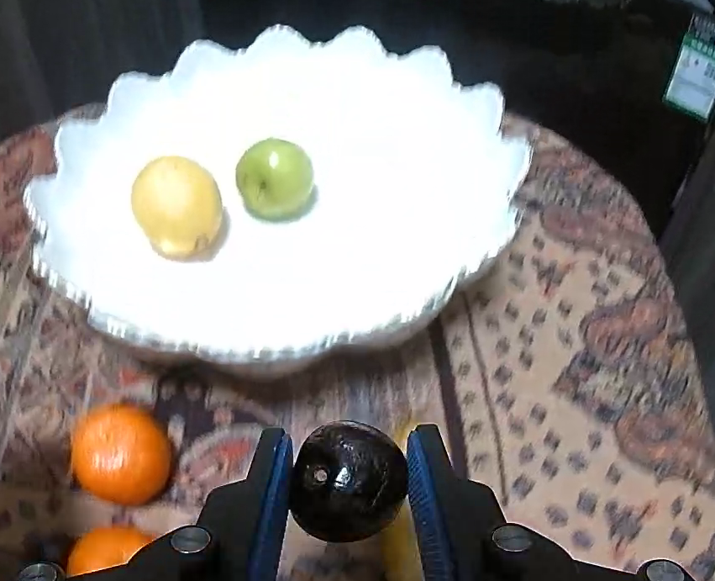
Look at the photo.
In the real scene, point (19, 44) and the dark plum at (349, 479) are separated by 57.4 cm, point to point.
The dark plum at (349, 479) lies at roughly 11.1 cm from the camera.
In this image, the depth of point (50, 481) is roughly 21.1 cm.
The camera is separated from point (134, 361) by 25.9 cm.
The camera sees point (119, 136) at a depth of 31.8 cm.
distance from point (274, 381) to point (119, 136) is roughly 20.4 cm
